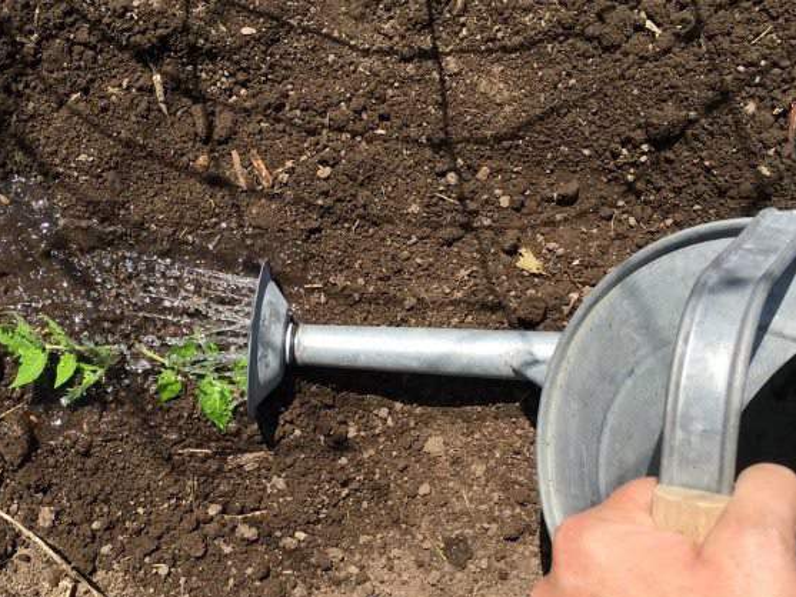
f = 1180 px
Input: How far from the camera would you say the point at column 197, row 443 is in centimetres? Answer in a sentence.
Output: The range from the camera to the point at column 197, row 443 is 81.7 cm.
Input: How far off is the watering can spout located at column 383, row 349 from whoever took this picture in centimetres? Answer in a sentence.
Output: The camera is separated from the watering can spout located at column 383, row 349 by 74.4 cm.
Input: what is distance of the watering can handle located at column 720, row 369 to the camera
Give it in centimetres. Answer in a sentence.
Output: The scene depth at the watering can handle located at column 720, row 369 is 44.7 cm.
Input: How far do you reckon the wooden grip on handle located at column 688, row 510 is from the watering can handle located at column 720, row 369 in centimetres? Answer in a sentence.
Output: The distance from the wooden grip on handle located at column 688, row 510 to the watering can handle located at column 720, row 369 is 5.6 cm.
